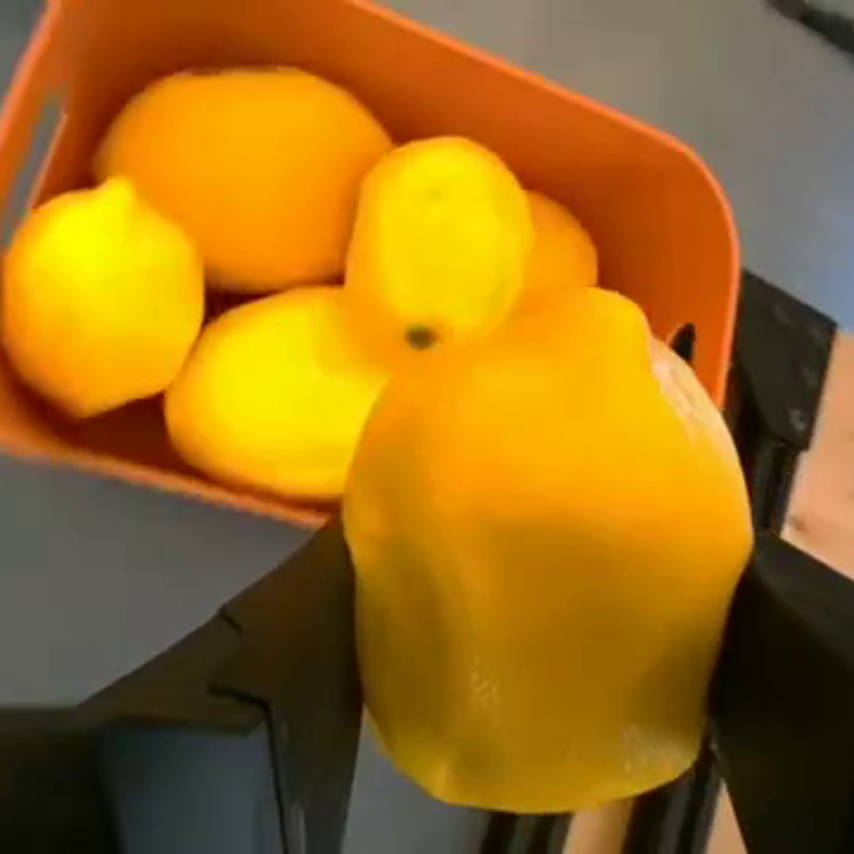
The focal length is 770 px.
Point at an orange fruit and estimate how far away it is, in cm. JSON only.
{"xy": [247, 145], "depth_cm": 21.3}
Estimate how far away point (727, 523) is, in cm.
8.4
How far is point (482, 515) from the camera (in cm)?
8.3
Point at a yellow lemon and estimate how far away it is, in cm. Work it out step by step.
Position in the image: (100, 309)
Edge pixels: (63, 194), (134, 398)
Apparent size = √((134 − 63)² + (398 − 194)²) = 216 px
True size ≈ 5.2 cm
Distance from the camera = focal length × true size / apparent size = 770 × 5.2 / 216 = 18.5 cm
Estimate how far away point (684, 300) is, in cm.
25.4
